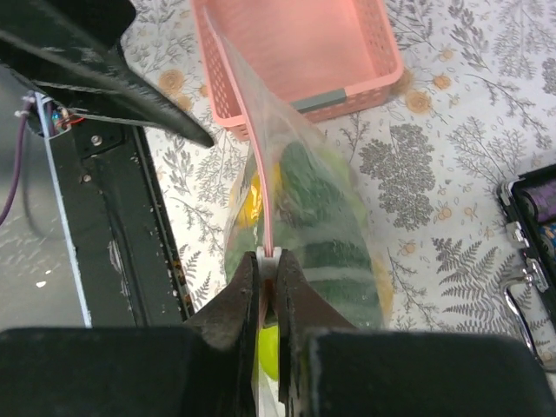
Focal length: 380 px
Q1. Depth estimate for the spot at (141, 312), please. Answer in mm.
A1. 469 mm

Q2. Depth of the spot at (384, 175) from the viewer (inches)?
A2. 18.1 in

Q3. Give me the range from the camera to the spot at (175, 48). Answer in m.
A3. 0.535 m

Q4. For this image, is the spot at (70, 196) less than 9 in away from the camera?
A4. no

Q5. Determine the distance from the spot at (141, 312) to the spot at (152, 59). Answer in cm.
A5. 35.2 cm

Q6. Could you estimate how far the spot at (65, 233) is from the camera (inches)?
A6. 19.9 in

